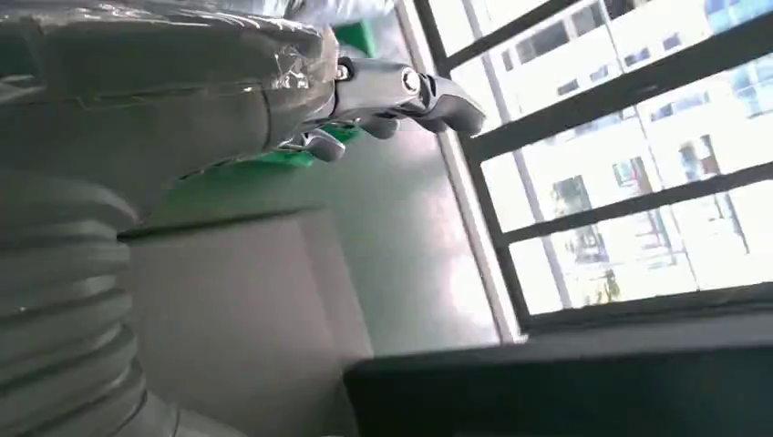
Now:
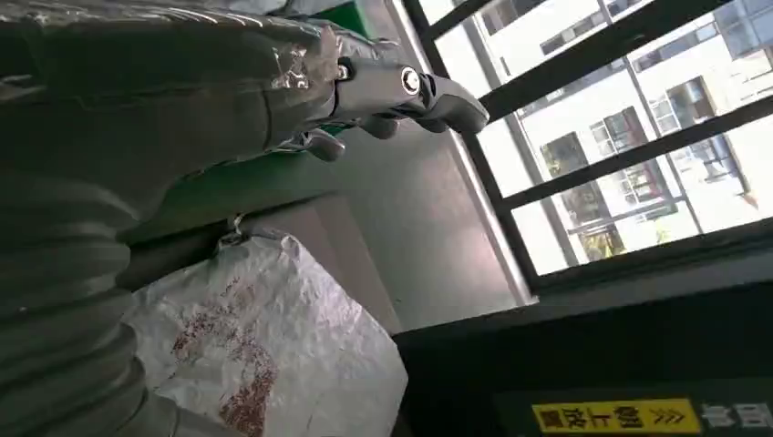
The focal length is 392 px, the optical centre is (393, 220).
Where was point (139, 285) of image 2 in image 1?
hidden
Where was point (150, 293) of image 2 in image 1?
hidden
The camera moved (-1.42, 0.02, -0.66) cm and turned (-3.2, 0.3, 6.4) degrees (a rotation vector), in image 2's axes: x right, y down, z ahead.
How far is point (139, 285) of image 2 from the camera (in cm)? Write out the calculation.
Match in image 1: hidden, so can't triangulate
Depth: about 21.1 cm
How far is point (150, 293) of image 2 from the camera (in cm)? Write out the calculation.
Match in image 1: hidden, so can't triangulate
Depth: about 21.1 cm
